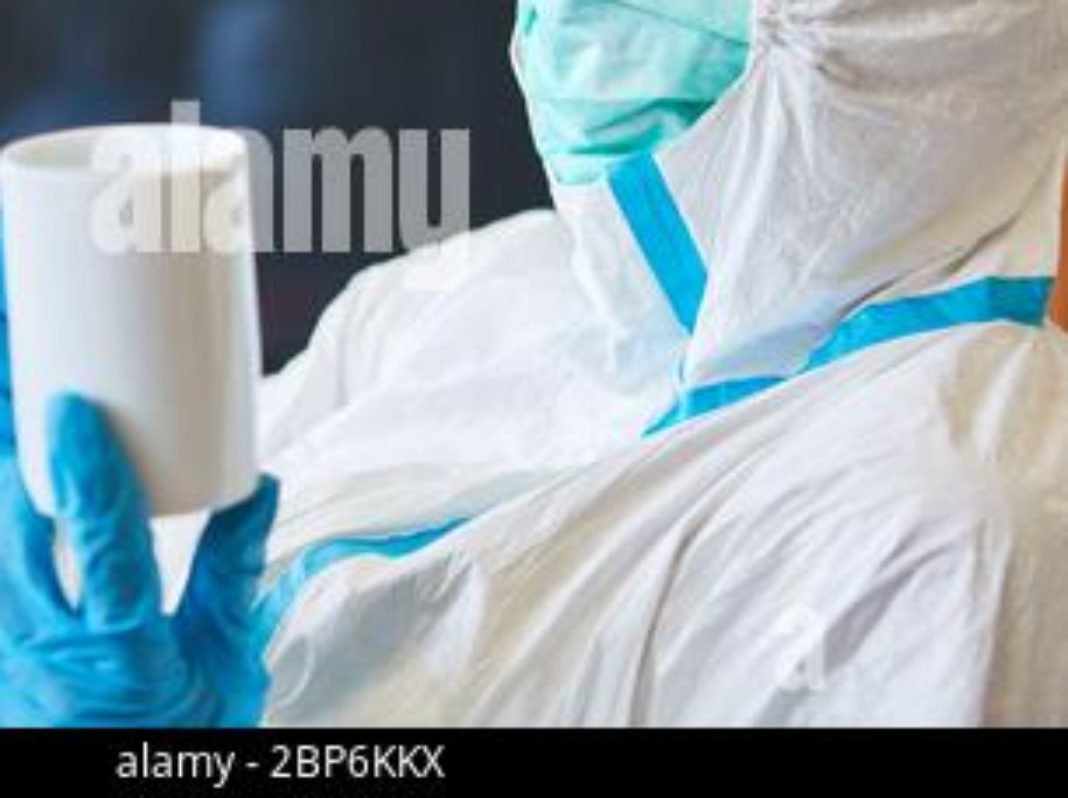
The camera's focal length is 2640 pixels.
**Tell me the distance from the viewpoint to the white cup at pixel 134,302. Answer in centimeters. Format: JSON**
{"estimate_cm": 79.1}

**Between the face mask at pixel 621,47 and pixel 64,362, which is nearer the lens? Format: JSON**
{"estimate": "pixel 64,362"}

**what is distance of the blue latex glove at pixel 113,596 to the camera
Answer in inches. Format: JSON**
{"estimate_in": 32.4}

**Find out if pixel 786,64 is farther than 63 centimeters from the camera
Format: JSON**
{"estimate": true}

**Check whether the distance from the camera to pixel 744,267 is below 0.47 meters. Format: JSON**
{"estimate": false}

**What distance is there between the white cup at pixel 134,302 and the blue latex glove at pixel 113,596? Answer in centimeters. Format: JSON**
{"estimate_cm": 9.8}

